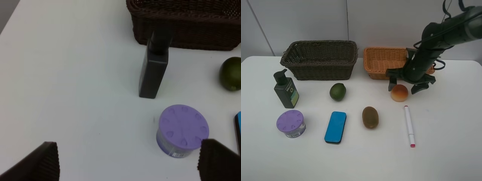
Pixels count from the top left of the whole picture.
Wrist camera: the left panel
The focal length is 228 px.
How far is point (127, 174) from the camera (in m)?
0.354
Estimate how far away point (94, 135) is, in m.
0.388
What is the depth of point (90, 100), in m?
0.430
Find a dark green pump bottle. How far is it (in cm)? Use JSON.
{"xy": [154, 72], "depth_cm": 37.4}
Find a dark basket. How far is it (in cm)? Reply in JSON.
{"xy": [188, 26], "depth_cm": 46.2}
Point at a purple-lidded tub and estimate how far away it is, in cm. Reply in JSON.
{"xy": [182, 130], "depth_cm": 34.7}
